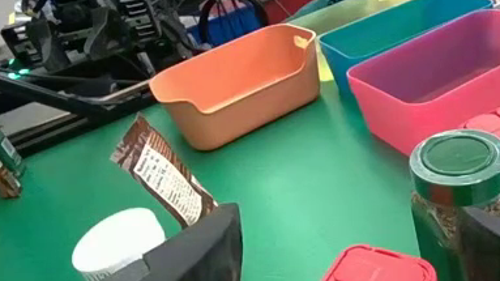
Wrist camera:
tool tip to the green-capped spice jar at 458,161, distance please
Answer:
10.2 cm
fingertips to the pink bin at 447,75, forward component along the gripper's axis only?
Answer:
38.5 cm
How far left or right should I steer the arm to line up with the pink bin at 447,75?
Answer:
14.2 cm right
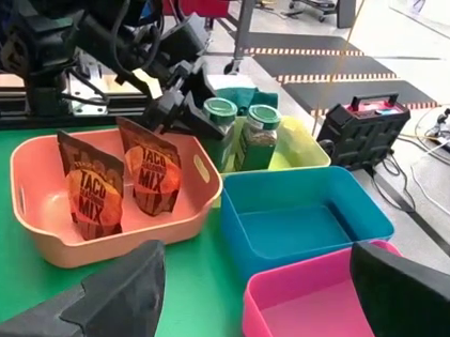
tool tip to the green-capped spice jar at 254,151, distance please
Answer:
38.5 cm
